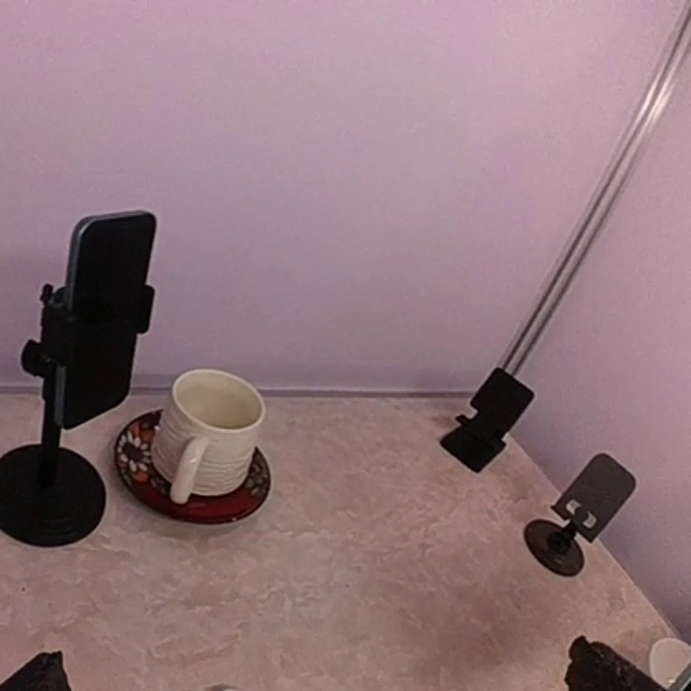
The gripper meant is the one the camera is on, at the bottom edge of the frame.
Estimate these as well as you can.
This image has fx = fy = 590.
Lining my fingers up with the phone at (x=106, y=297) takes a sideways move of 131 mm left.
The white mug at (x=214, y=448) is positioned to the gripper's left.
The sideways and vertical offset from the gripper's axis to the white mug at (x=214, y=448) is 88 mm left and 180 mm down.
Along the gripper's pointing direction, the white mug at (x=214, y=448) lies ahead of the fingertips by 384 mm.
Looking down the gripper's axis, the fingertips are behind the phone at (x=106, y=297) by 284 mm.
